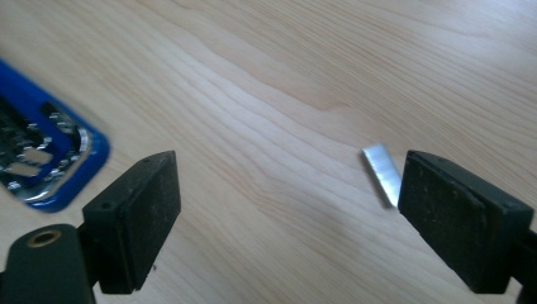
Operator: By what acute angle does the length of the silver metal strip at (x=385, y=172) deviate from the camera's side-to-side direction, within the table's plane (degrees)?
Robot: 70°
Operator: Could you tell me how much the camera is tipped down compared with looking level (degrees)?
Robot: 73°
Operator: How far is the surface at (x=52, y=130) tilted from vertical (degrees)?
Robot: 82°
